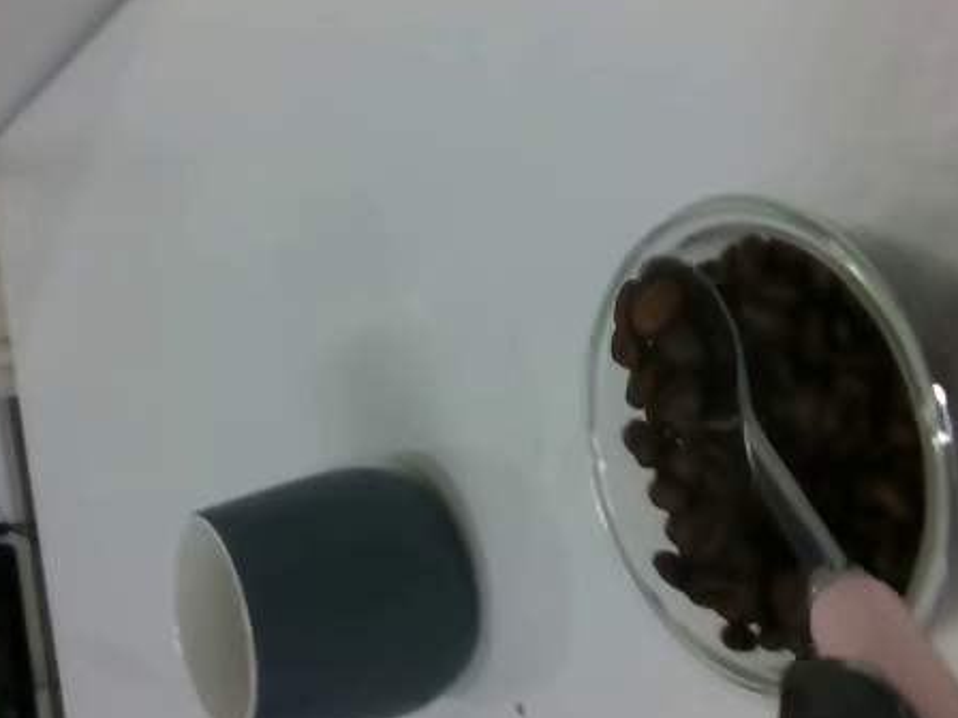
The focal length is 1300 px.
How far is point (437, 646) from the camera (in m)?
0.452
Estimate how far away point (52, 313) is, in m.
0.887
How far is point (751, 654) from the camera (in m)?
0.238
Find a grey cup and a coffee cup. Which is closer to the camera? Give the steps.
Grey cup: at (334, 601), depth ≈ 42.8 cm
Coffee cup: at (805, 441), depth ≈ 22.9 cm
Comparison: 22.9 < 42.8
Closer to the camera: coffee cup
